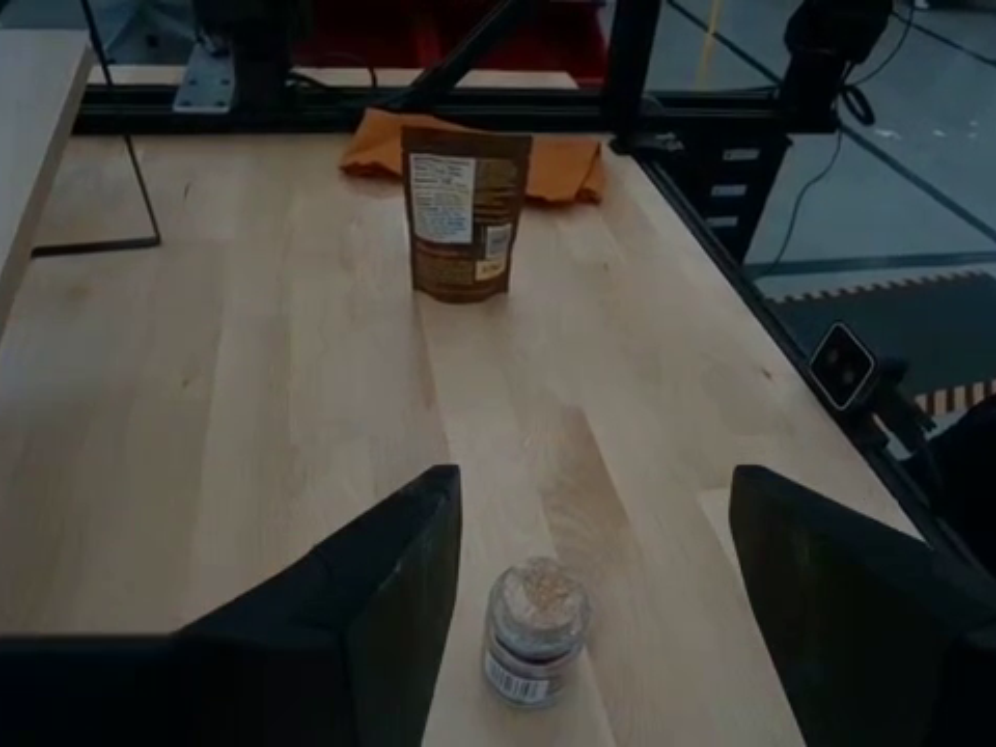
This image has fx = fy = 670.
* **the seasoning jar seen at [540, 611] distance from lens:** 25 centimeters.
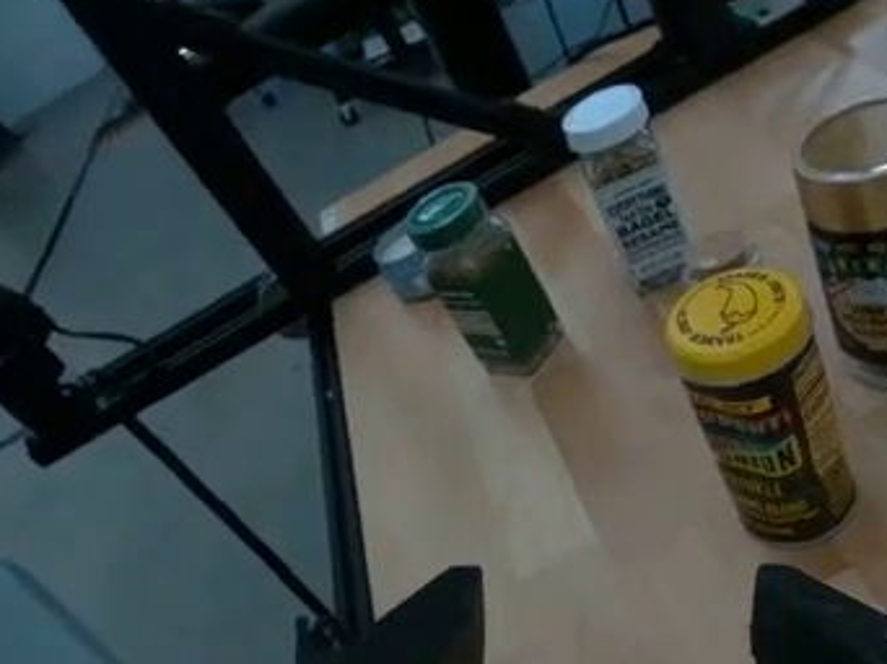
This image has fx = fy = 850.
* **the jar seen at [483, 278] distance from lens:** 46 centimeters.
